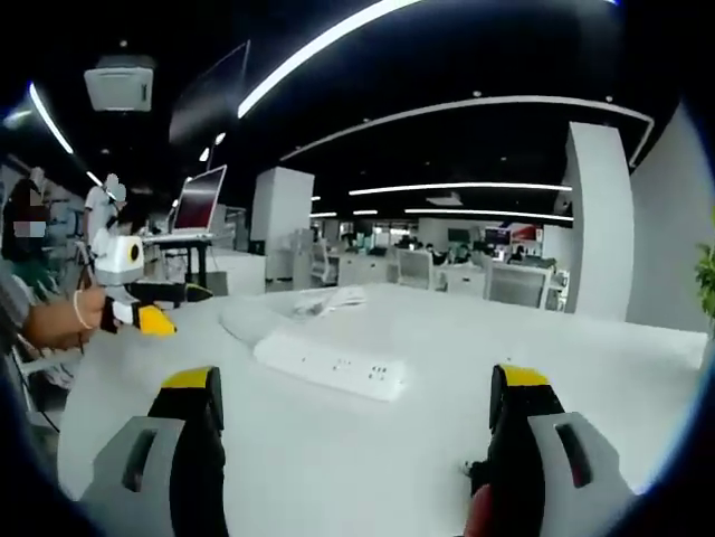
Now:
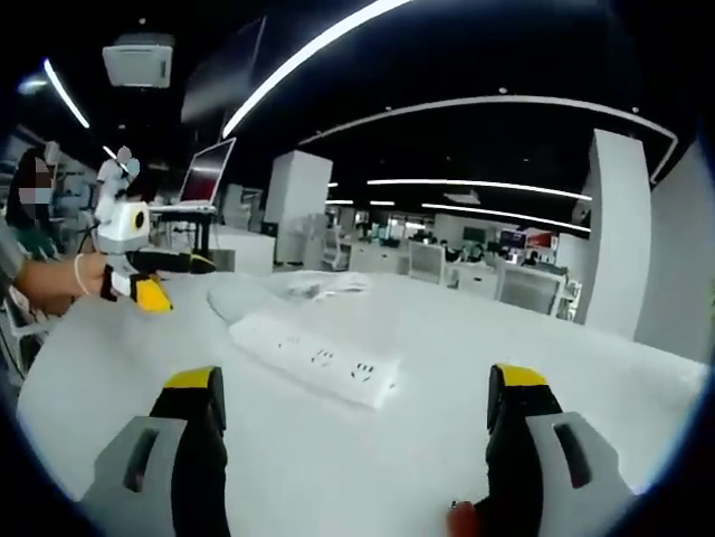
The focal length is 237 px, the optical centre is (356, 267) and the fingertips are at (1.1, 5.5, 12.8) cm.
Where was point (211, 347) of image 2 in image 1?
[227, 364]
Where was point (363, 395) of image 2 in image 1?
[378, 392]
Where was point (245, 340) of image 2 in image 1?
[268, 358]
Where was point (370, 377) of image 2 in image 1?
[384, 377]
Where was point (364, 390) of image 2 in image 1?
[379, 388]
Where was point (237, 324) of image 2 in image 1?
[260, 344]
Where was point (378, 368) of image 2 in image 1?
[389, 369]
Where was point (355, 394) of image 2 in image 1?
[371, 392]
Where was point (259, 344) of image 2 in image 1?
[282, 359]
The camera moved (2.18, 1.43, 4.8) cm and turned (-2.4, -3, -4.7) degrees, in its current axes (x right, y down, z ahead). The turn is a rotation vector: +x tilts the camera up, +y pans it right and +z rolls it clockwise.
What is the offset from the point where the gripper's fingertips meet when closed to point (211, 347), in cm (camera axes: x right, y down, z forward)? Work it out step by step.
Match in image 1: (227, 364)
Lens distortion: too large to triangulate
Estimated depth ≈ 24.6 cm
Right of the camera ≈ -18.2 cm
Down from the camera ≈ 10.1 cm
From the fingertips = (right, down, depth) - fingertips = (-18.2, 10.1, 24.6) - (1.1, 5.5, 12.8) = (-19.3, 4.6, 11.8) cm
Between the fingers? no
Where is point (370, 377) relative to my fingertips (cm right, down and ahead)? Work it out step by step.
Match in image 1: (384, 377)
Lens distortion: too large to triangulate
Estimated depth ≈ 21.2 cm
Right of the camera ≈ 1.4 cm
Down from the camera ≈ 10.7 cm
From the fingertips = (right, down, depth) - fingertips = (1.4, 10.7, 21.2) - (1.1, 5.5, 12.8) = (0.3, 5.2, 8.4) cm
Between the fingers? no
